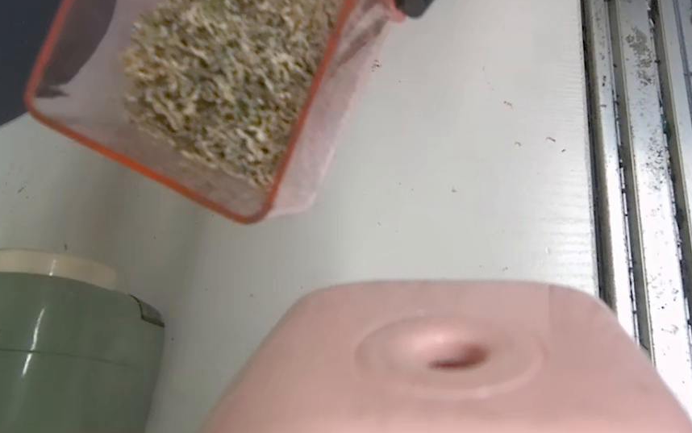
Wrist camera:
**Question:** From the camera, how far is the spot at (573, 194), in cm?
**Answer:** 29.8 centimetres.

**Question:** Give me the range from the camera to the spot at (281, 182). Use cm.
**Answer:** The spot at (281, 182) sits about 12.2 centimetres away.

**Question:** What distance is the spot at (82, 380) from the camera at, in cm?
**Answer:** Its depth is about 23.4 centimetres.

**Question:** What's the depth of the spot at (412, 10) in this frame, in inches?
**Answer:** Around 4.5 inches.

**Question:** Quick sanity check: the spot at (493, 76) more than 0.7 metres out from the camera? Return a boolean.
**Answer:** false

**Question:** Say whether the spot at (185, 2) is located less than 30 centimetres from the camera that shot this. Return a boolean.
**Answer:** true

